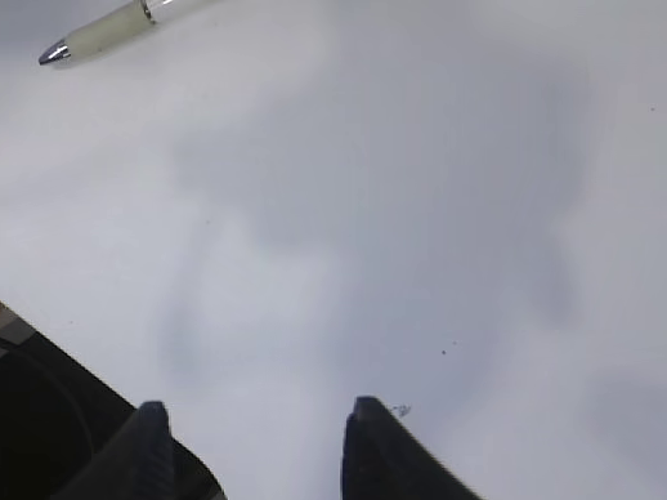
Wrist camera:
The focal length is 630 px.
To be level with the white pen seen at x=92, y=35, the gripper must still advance 20 cm.
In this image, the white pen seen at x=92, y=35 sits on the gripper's left.
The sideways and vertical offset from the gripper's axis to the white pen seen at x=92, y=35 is 7 cm to the left and 6 cm up.
